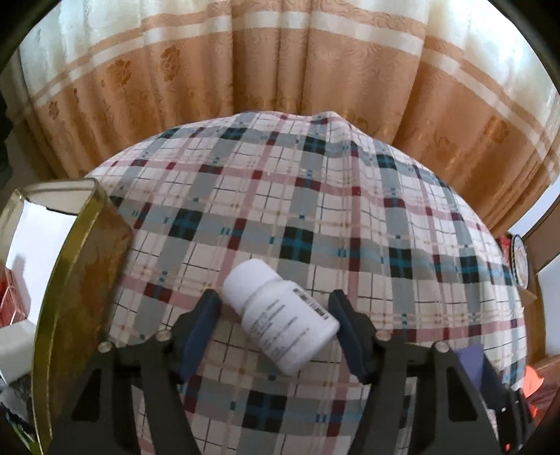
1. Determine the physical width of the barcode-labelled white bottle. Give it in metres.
0.033
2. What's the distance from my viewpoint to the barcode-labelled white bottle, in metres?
0.085
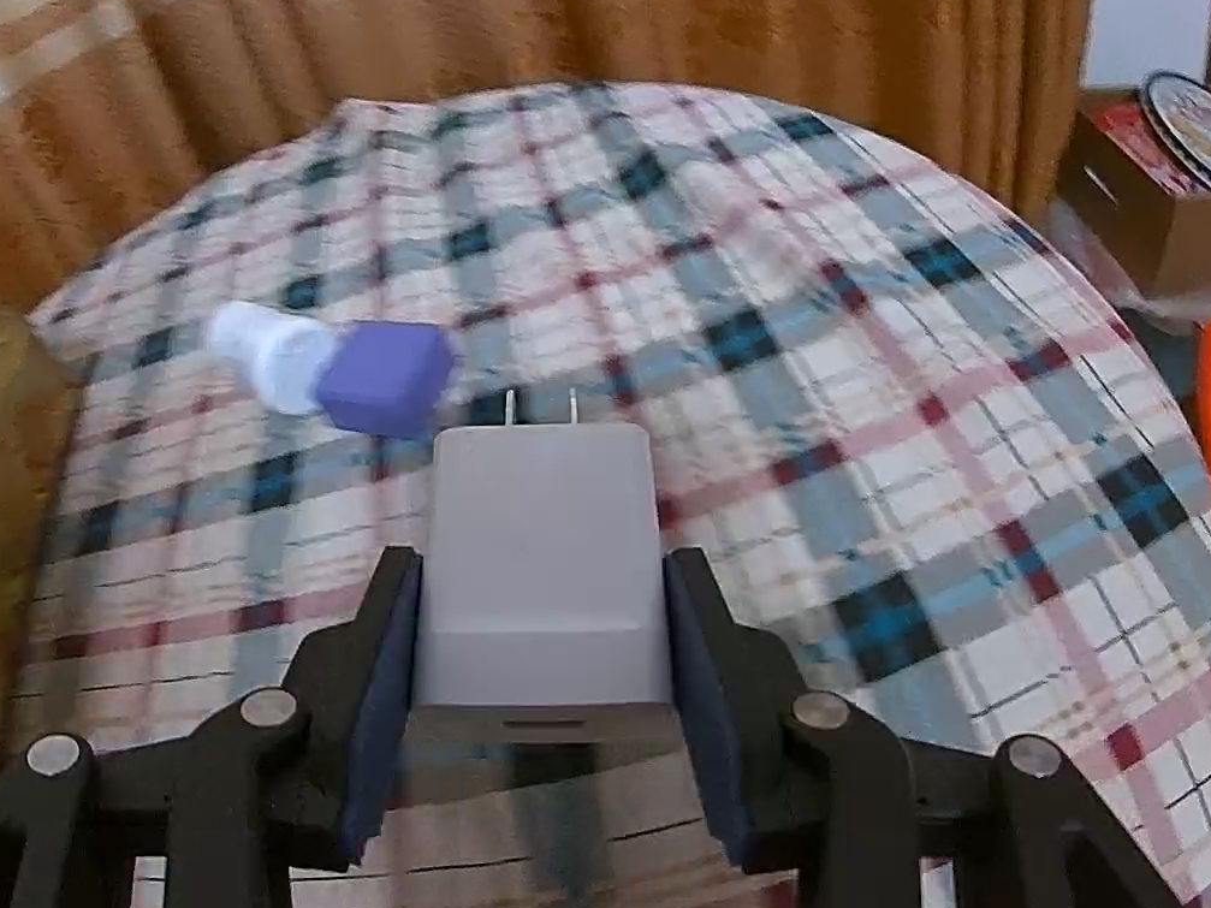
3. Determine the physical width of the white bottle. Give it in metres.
0.031
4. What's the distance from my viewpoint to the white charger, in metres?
0.102
